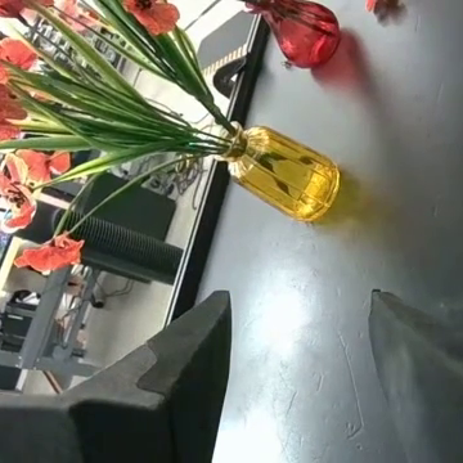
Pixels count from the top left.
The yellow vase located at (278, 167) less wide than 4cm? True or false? false
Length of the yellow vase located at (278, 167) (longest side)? I'd put the yellow vase located at (278, 167) at 10cm.
